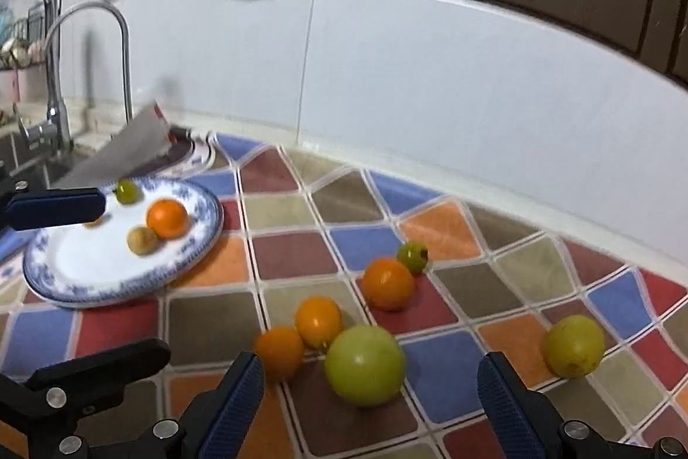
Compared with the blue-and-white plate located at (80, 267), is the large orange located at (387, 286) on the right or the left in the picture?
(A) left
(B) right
(B) right

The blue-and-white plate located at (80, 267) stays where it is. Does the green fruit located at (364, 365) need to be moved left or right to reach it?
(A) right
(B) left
(B) left

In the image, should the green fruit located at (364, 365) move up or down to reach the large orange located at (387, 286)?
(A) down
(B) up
(B) up

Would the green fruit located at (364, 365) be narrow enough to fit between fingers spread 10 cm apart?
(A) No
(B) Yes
(B) Yes

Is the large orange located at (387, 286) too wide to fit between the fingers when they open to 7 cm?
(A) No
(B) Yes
(A) No

